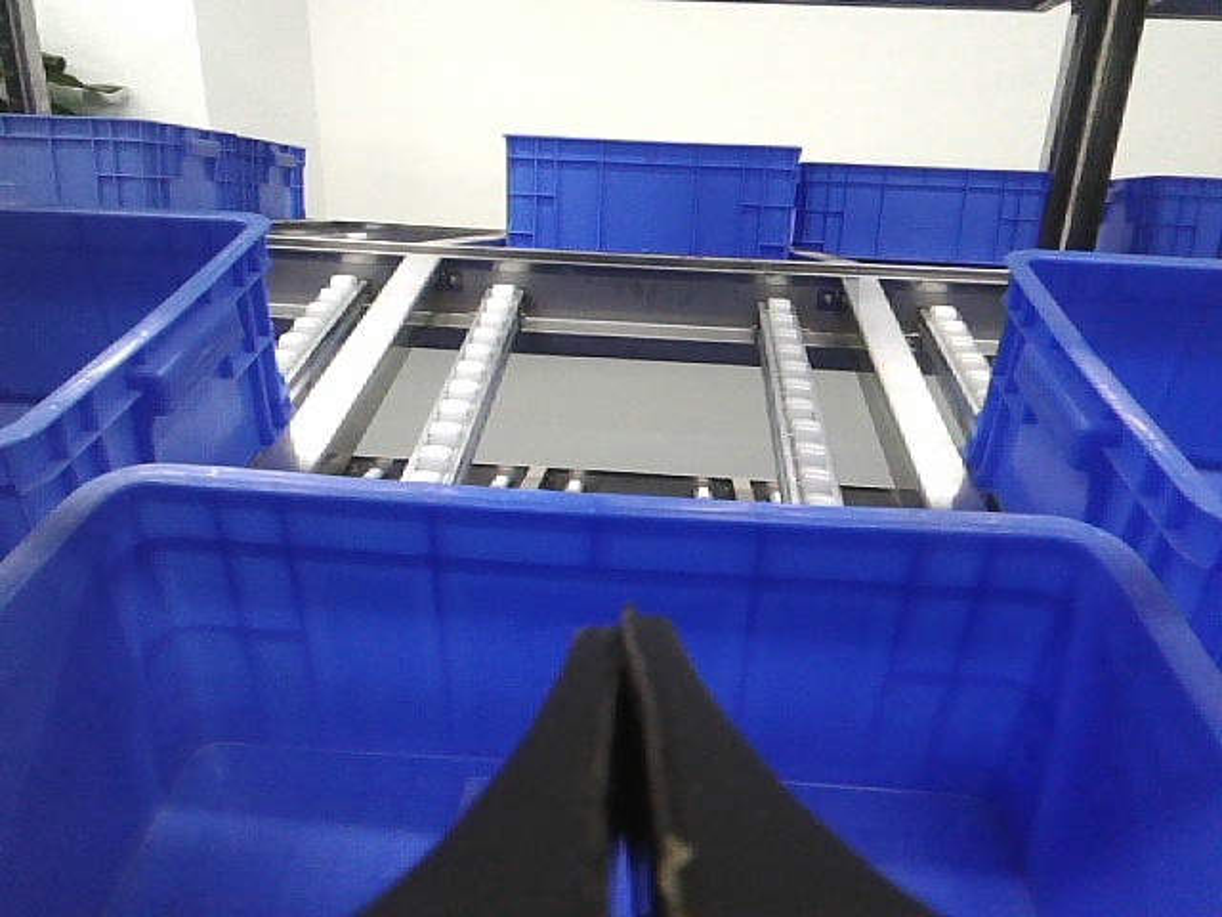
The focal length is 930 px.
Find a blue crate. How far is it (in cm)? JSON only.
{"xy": [592, 195], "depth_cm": 132.1}
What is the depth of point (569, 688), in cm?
9.6
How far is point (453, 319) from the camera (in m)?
1.000
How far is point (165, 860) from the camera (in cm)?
41.7
